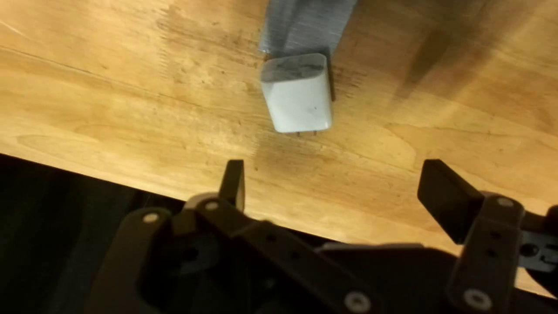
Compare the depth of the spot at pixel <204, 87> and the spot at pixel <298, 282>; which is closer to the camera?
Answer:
spot at pixel <298, 282>
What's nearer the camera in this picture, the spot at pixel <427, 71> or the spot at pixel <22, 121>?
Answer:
spot at pixel <427, 71>
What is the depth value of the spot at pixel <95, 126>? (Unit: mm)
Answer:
287
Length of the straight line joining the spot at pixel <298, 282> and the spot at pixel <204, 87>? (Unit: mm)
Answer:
195
